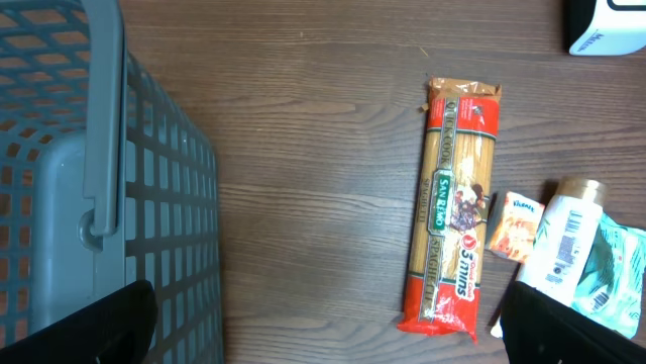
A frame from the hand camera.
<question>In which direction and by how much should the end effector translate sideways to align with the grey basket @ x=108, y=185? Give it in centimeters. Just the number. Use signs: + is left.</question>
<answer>10.4</answer>
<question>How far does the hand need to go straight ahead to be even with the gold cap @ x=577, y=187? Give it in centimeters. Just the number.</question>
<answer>26.4</answer>
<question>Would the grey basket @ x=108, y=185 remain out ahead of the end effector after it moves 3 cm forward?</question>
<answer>yes</answer>
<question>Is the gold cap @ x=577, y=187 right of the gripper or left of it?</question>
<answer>right</answer>
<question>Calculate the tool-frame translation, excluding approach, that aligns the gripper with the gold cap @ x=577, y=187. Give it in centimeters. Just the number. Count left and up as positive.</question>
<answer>(-29.3, -9.8)</answer>
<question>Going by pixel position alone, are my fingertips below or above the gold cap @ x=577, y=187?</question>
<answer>below</answer>
